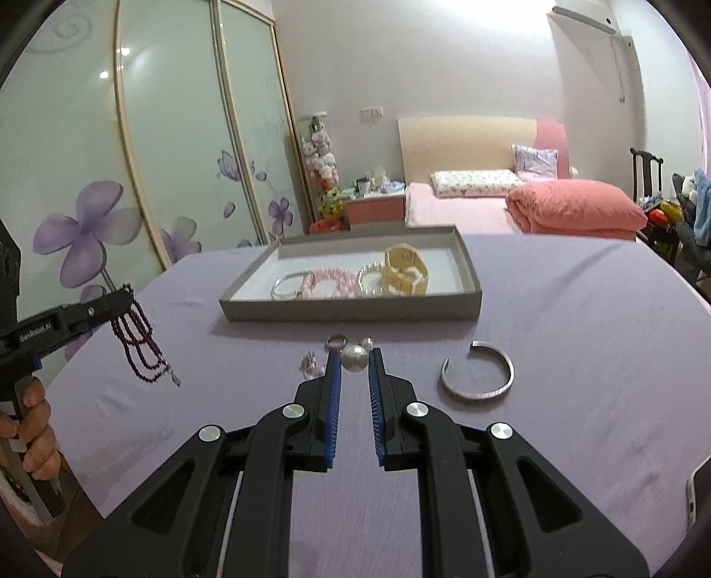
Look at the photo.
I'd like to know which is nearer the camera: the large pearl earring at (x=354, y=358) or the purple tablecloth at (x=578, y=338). the large pearl earring
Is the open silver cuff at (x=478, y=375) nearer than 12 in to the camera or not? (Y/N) Y
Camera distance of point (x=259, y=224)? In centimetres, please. 165.2 cm
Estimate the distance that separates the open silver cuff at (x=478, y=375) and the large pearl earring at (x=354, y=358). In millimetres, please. 152 mm
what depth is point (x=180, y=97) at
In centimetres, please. 88.5 cm
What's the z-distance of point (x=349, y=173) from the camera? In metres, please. 2.203 m
